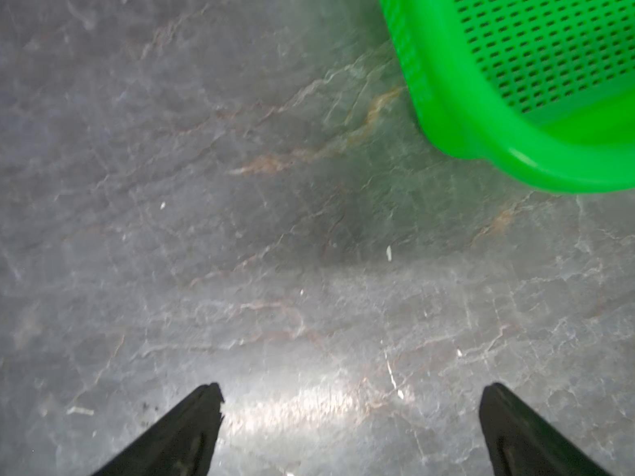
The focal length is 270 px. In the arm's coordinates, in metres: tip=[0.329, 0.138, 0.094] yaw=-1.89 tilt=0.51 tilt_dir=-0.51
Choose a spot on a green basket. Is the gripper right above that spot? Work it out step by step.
Green basket: pixel (596, 93)
Where the gripper would land: (339, 330)
Gap right in the picture ≈ 0.185 m
Gap up in the picture ≈ 0.157 m
Picture right, in the arm's axes = (cos(yaw), sin(yaw)) = (cos(-1.89), sin(-1.89)) = (-0.314, -0.949)
Picture up, in the arm's axes = (-sin(yaw), cos(yaw)) = (0.949, -0.314)
Move = gap right × picture right + gap up × picture up = 0.185 × (-0.314, -0.949) + 0.157 × (0.949, -0.314) = (0.091, -0.225) m
Goal = tip + move = (0.329, 0.138) + (0.091, -0.225) = (0.420, -0.087) m
Distance to move = √(0.091² + (-0.225)²) = 0.243 m
Lined up (within 0.02 m)? 0.243 ≥ 0.02, so no
